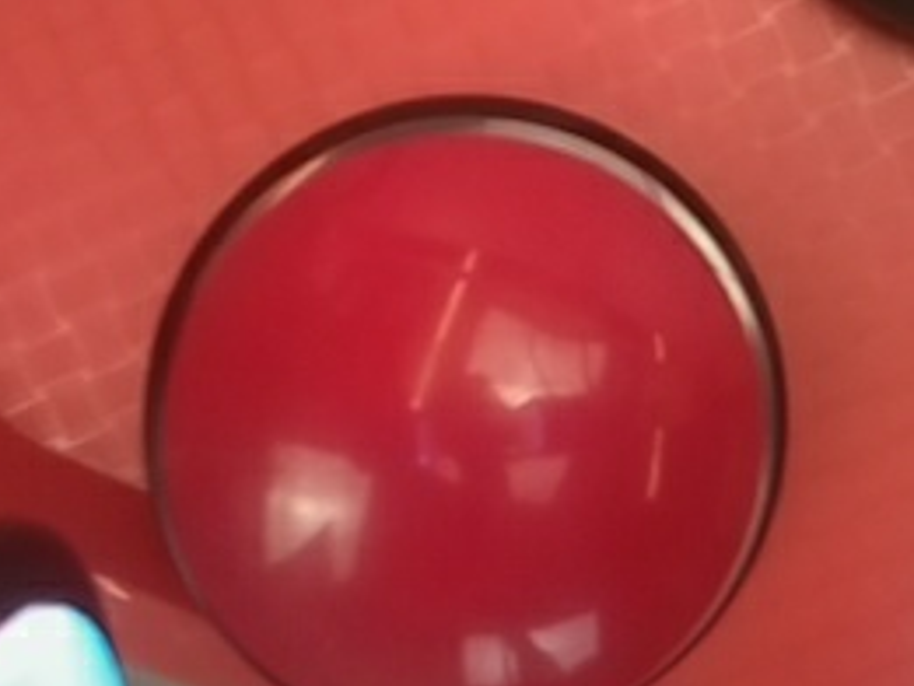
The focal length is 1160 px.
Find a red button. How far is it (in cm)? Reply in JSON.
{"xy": [464, 421], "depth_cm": 12.9}
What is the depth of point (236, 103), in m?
0.167
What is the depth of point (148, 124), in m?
0.167
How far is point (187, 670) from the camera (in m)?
0.157
